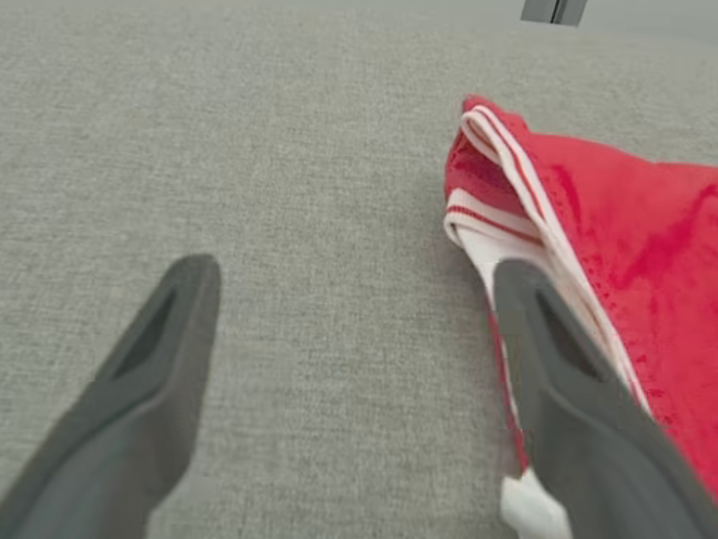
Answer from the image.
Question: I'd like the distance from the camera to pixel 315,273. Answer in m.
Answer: approximately 0.217 m

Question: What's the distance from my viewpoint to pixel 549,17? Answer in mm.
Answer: approximately 707 mm

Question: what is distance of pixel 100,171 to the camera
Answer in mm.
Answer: approximately 245 mm

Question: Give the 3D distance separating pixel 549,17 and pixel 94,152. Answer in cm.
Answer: approximately 57.3 cm

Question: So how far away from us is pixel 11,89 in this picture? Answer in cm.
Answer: approximately 28.3 cm

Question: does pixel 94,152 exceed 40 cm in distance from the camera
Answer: no

